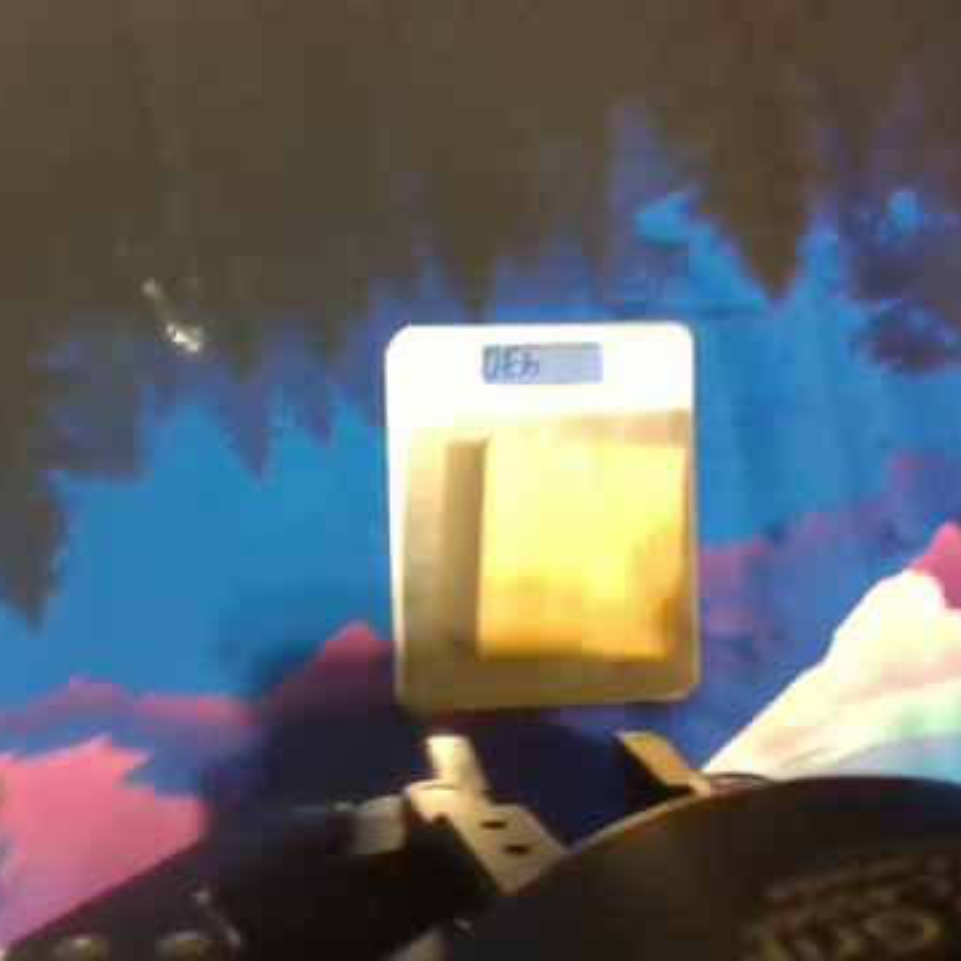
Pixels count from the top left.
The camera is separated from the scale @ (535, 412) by 409 mm.
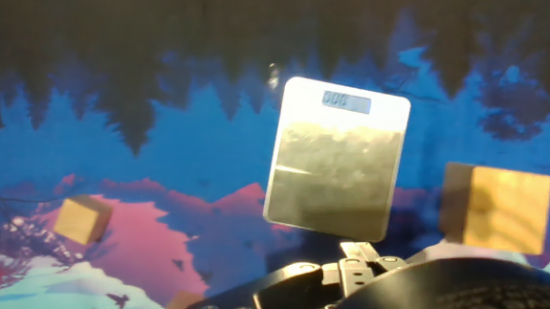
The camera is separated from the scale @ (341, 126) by 368 mm.
